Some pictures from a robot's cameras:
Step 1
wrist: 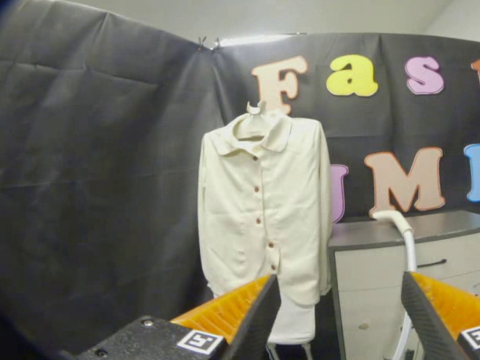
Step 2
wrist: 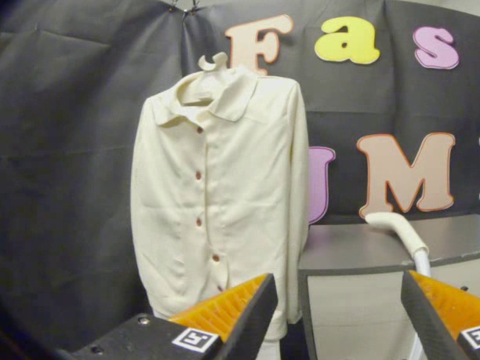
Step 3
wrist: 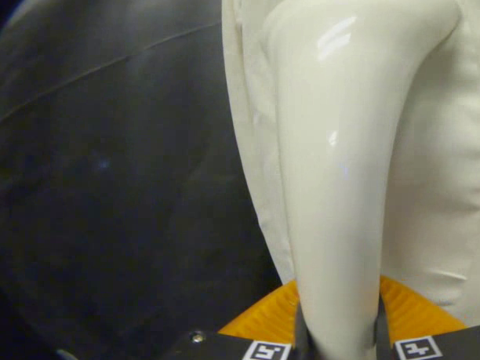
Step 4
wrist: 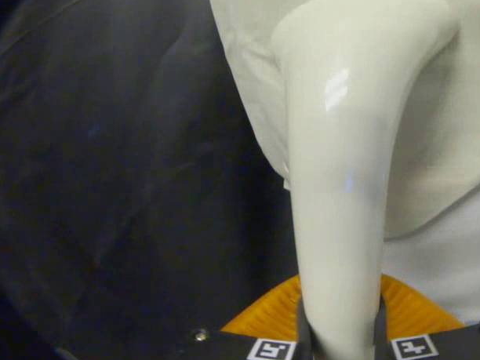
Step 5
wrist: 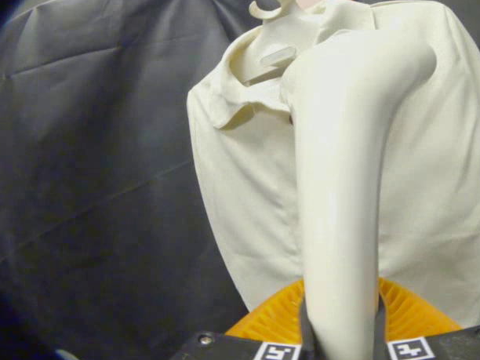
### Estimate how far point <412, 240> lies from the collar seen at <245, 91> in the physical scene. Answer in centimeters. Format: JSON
{"estimate_cm": 27.0}

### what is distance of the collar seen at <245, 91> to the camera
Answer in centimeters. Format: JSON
{"estimate_cm": 30.2}

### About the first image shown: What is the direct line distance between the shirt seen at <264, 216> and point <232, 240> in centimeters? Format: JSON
{"estimate_cm": 14.1}

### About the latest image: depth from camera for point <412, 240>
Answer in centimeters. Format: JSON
{"estimate_cm": 19.9}

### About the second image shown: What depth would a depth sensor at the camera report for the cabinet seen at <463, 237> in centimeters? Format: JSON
{"estimate_cm": 39.2}

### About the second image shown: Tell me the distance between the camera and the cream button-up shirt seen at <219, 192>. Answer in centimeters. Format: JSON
{"estimate_cm": 50.4}

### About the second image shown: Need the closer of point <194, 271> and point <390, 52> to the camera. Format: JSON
{"estimate": "point <194, 271>"}

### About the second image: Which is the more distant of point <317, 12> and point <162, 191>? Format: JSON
{"estimate": "point <317, 12>"}

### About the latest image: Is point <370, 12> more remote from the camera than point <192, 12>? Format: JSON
{"estimate": false}

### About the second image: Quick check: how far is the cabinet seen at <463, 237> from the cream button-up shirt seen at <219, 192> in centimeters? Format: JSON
{"estimate_cm": 54.3}

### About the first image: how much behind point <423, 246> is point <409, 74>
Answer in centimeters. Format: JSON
{"estimate_cm": 36.3}

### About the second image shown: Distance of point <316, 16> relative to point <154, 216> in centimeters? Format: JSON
{"estimate_cm": 94.6}

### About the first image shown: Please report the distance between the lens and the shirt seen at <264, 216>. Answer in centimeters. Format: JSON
{"estimate_cm": 73.5}

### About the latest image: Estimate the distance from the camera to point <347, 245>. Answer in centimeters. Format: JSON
{"estimate_cm": 8.2}

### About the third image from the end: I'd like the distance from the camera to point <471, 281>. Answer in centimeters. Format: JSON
{"estimate_cm": 10.5}

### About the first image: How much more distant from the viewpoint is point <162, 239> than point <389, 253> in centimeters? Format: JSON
{"estimate_cm": 33.8}

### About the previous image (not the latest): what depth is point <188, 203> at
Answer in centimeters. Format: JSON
{"estimate_cm": 33.8}

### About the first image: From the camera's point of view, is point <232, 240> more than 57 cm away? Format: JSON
{"estimate": true}

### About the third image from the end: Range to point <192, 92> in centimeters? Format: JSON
{"estimate_cm": 33.9}

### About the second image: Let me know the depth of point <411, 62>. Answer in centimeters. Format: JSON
{"estimate_cm": 67.4}

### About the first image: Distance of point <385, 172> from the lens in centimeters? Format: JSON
{"estimate_cm": 94.1}

